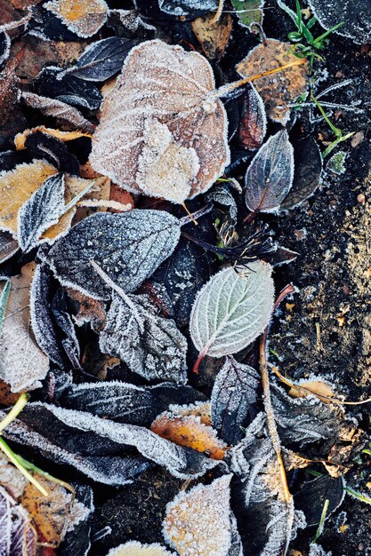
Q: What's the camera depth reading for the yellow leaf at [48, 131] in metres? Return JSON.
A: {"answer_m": 0.453}
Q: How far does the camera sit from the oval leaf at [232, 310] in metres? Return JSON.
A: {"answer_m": 0.456}
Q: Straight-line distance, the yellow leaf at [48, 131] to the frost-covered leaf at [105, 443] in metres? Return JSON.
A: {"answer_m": 0.163}
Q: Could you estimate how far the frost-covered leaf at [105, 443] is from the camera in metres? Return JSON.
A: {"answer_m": 0.449}
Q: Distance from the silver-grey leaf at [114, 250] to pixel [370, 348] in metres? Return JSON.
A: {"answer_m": 0.142}
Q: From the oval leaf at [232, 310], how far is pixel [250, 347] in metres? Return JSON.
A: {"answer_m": 0.024}
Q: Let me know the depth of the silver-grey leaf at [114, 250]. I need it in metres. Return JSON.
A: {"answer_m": 0.455}
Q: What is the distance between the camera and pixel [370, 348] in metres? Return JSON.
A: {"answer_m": 0.455}
